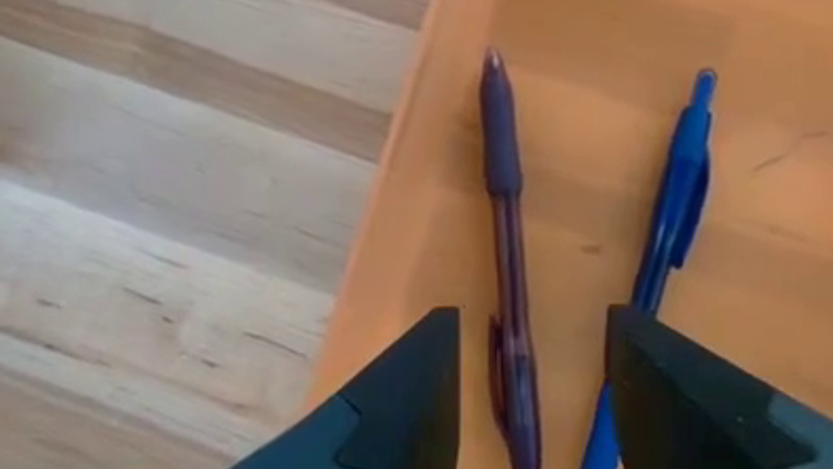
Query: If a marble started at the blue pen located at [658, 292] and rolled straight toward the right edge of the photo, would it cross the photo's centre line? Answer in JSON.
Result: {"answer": "no"}
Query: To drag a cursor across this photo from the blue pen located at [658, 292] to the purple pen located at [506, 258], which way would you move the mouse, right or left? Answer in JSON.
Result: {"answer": "left"}
